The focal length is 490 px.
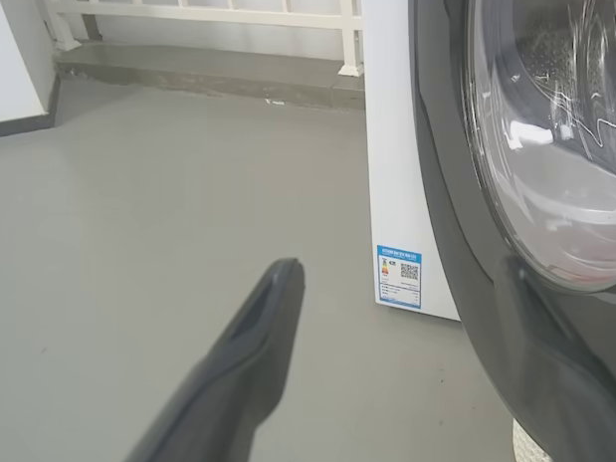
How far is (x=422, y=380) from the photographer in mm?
656

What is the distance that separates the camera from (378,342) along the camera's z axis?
722mm

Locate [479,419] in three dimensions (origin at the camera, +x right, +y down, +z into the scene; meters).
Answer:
(0.214, 0.237, 0.598)

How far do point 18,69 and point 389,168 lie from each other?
50.49 inches

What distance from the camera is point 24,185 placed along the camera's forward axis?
123.4cm

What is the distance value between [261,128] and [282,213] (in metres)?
0.418

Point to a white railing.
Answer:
[210, 13]

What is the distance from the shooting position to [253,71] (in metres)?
1.512

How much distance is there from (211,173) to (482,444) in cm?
83.2

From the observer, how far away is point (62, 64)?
1.802 m

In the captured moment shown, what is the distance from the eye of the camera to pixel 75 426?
67.6cm

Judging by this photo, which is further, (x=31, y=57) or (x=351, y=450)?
(x=31, y=57)

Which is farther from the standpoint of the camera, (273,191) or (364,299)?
(273,191)

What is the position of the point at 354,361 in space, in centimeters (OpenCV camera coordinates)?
(6.8, 18.4, 69.9)

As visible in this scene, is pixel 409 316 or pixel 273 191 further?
pixel 273 191

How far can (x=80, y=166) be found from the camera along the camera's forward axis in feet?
4.205

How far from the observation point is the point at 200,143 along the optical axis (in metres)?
1.315

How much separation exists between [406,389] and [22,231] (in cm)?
83.7
